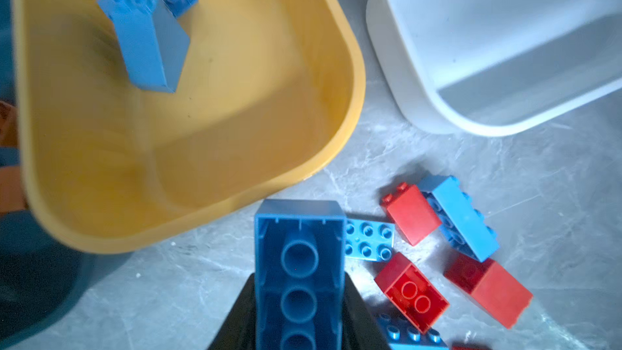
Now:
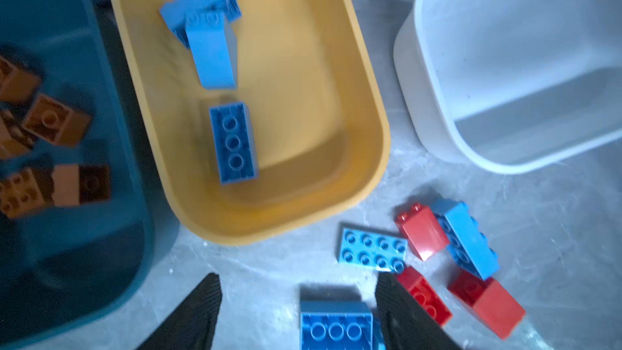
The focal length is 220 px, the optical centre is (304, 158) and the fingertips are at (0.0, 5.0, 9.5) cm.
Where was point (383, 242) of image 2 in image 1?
[367, 228]
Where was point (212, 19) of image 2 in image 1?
out of view
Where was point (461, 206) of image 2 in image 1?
[450, 181]
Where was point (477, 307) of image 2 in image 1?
[476, 294]
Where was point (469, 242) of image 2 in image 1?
[462, 221]
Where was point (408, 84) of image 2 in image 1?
[382, 48]
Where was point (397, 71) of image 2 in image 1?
[371, 36]
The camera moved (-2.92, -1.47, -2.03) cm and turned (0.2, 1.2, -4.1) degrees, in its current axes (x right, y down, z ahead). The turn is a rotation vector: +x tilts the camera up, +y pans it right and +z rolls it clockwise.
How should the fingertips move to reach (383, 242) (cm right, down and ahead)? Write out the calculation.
In image 1: (367, 228)
Lens distortion: small
Without the rotation = (367, 228) rotated by (-0.2, -1.2, 4.1) degrees = (357, 233)
Disparity in x = 357 - 383 = -26 px
Pixels from centre = 357 - 304 = 53 px
Depth = (focal length * move right - pixels from centre * move ahead) / disparity = (220 * (-2.92) - 53 * (-2.03)) / (-26) = (-642.4 - (-107.59)) / (-26) = -534.81 / (-26) = 20.6 cm
Right of the camera: about 7.3 cm
Down from the camera: about 7.4 cm
From the fingertips = (right, down, depth) - fingertips = (7.3, 7.4, 20.6) - (0.0, 5.0, 9.5) = (7.3, 2.4, 11.1) cm
Is that point where the fingertips would close? no
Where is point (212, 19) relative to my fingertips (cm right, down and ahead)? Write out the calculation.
In image 1: out of view, so can't triangulate
Depth by eye: about 18.0 cm
Right of the camera: about -7.6 cm
Down from the camera: about -10.7 cm
From the fingertips = (right, down, depth) - fingertips = (-7.6, -10.7, 18.0) - (0.0, 5.0, 9.5) = (-7.6, -15.7, 8.5) cm
Is that point where the fingertips would close? no
